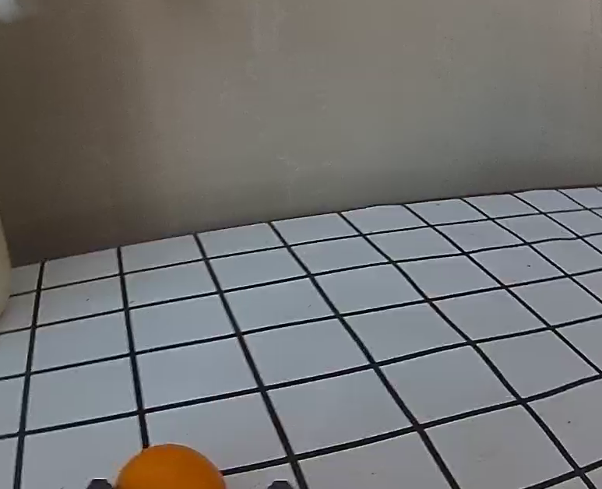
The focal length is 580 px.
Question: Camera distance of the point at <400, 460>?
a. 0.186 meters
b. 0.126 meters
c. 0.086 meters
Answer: a. 0.186 meters

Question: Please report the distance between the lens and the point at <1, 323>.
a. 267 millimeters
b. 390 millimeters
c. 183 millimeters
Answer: a. 267 millimeters

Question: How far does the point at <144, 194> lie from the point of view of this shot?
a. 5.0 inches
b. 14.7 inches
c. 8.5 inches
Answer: b. 14.7 inches

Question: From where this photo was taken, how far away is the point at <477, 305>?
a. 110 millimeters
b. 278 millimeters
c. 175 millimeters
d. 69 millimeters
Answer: b. 278 millimeters

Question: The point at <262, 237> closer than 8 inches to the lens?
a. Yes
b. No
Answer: b. No

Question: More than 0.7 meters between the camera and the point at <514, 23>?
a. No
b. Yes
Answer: a. No

